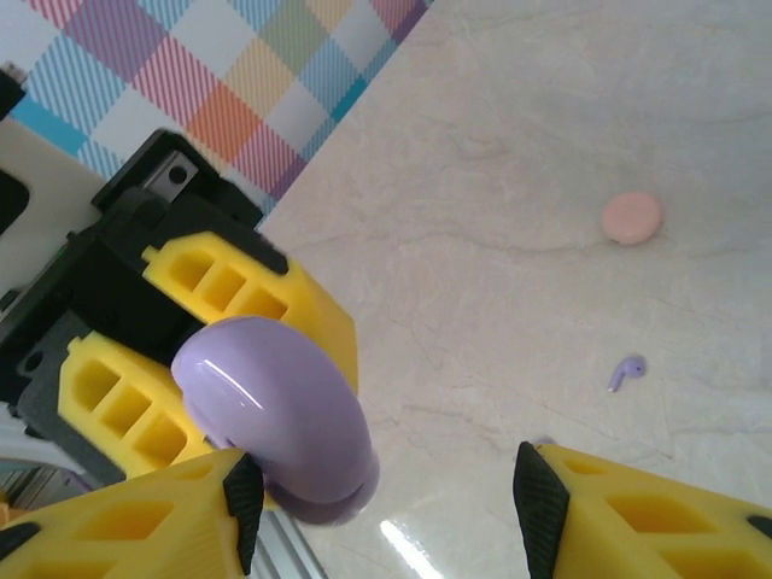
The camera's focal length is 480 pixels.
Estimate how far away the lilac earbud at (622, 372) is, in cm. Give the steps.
True size ~ 3.0 cm
Opposite edges: (611, 380), (644, 360)
Size in the image = sqrt((644 - 611)**2 + (380 - 360)**2) = 39 px
Depth = focal length * true size / size in the image = 480 * 3.0 / 39 = 36.9 cm
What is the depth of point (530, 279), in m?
0.463
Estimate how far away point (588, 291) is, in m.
0.427
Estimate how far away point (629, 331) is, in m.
0.393
